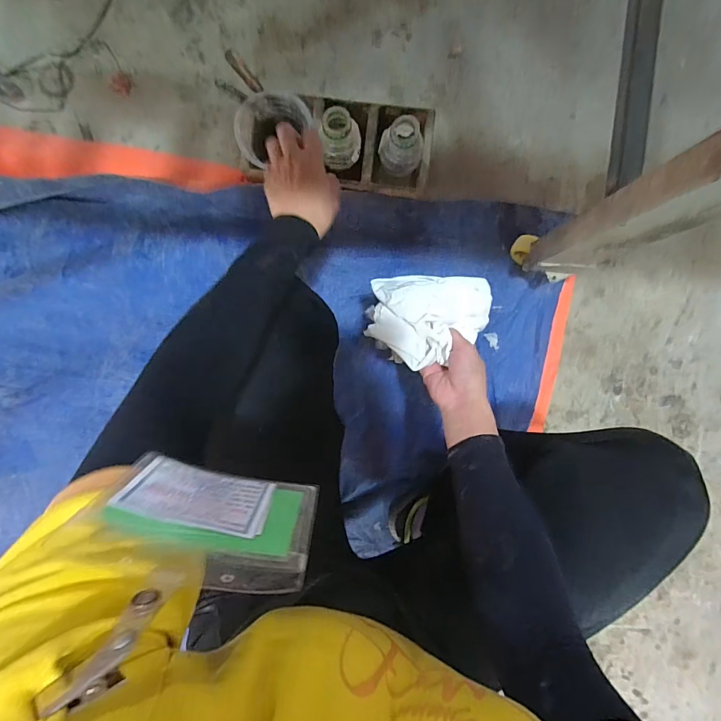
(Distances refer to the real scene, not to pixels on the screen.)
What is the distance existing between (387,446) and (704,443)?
59.5 cm

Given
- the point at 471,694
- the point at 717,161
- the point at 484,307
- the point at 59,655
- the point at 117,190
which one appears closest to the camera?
the point at 59,655

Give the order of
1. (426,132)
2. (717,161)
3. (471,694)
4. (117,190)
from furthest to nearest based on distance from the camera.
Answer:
(117,190) > (426,132) > (717,161) > (471,694)

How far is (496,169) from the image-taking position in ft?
2.494

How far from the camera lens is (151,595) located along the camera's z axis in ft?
0.476

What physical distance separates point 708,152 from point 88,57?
0.991 metres

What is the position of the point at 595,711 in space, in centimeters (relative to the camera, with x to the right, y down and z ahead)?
(15.5, 23.1, 26.7)

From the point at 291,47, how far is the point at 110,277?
0.543 meters

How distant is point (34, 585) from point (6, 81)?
1.020 metres

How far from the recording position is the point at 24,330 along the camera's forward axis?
0.743 meters

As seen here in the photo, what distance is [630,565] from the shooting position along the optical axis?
367 millimetres

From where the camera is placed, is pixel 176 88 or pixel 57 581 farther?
pixel 176 88

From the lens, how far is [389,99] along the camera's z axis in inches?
30.04

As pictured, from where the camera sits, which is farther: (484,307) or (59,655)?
(484,307)

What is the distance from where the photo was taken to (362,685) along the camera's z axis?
0.667ft

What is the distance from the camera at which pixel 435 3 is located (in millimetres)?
753

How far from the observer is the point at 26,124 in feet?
2.479

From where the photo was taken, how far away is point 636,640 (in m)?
0.759

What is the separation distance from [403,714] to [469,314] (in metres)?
0.401

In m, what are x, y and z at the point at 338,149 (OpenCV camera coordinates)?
(-0.032, -0.305, 0.585)

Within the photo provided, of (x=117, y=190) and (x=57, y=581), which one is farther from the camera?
(x=117, y=190)

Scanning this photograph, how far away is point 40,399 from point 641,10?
1103 millimetres

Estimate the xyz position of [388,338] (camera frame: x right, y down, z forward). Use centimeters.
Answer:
(3.5, -2.8, 50.5)
